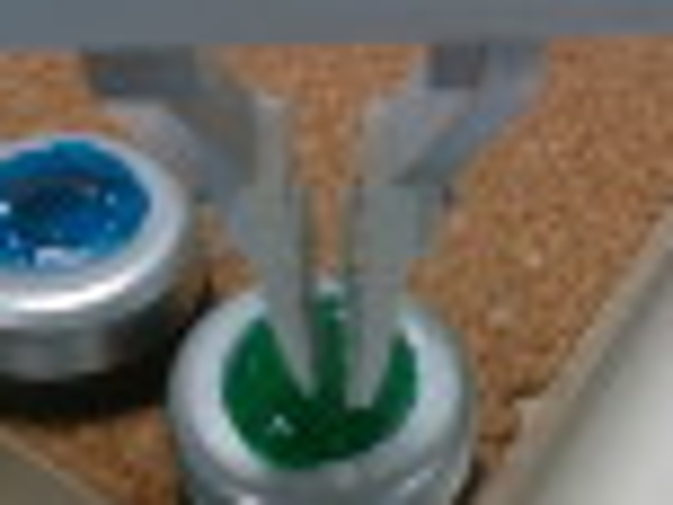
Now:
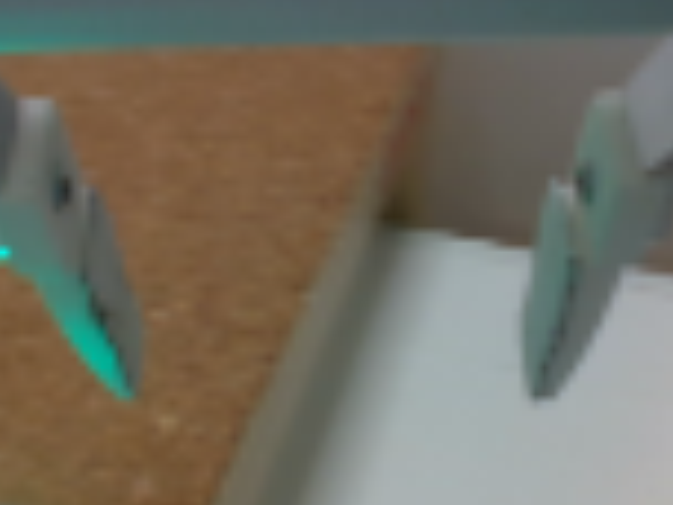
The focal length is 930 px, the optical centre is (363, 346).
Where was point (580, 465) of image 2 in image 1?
out of view
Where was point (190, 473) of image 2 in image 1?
[553, 313]
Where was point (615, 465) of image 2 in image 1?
out of view
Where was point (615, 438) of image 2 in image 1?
out of view
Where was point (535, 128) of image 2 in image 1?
out of view
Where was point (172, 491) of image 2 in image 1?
[532, 326]
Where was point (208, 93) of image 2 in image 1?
out of view
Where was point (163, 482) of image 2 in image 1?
[524, 315]
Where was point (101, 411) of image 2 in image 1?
[467, 230]
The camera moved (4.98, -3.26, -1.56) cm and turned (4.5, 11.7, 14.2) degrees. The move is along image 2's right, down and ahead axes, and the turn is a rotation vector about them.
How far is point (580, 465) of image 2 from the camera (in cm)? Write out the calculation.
Match in image 1: out of view, so can't triangulate
Depth by eye: about 41.0 cm
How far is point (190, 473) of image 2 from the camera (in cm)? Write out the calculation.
Match in image 1: (553, 313)
Lens distortion: small
With the camera's turn undone = (553, 313) rotated by (-4.5, -11.7, -14.2) degrees = (358, 364)
Disparity in x = 358 - 190 = 168 px
Pixels from centre = 358 - 363 = -5 px
Depth = (focal length * move right - pixels from centre * move ahead) / disparity = (930 * 4.98 - (-5) * (-1.56)) / 168 = (4631.4 - 7.8) / 168 = 4623.6 / 168 = 27.5 cm
